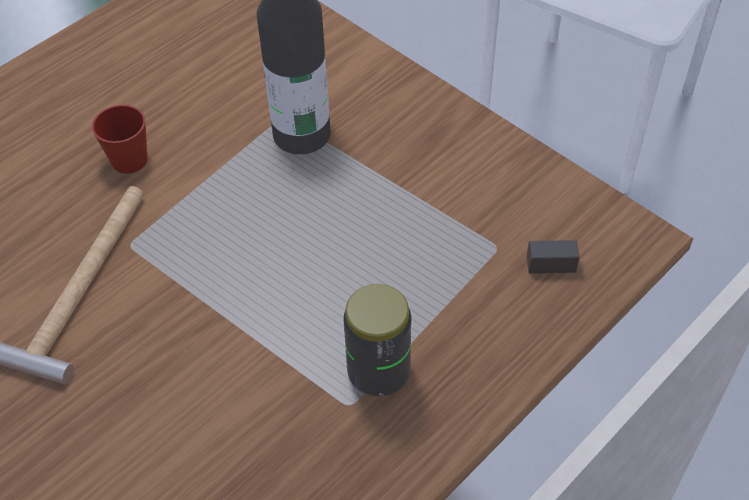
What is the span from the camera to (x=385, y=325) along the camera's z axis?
47.17 inches

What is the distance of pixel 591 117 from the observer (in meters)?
2.584

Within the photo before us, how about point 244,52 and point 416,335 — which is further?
point 244,52

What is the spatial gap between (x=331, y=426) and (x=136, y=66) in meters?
0.730

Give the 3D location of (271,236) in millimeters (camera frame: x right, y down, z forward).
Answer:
(-145, -19, 1459)

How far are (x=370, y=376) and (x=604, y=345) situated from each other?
1043 mm

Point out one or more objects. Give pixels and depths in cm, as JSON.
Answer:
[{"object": "jar", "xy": [378, 339], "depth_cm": 119.7}, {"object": "block", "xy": [552, 256], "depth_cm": 138.4}]

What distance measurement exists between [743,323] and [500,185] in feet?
1.263

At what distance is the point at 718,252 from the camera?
2.322m

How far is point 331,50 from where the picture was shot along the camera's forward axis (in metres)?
1.692

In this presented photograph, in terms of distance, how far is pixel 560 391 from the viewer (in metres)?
2.115

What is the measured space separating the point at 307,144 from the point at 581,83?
4.302 ft

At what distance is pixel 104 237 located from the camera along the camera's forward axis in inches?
56.36

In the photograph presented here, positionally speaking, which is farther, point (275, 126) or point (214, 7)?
point (214, 7)

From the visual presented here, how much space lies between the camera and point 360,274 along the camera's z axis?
1416 mm

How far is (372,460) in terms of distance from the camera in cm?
124.8

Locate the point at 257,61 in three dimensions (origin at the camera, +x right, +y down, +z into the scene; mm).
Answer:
(-189, -304, 1679)

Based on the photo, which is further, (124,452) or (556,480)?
(124,452)
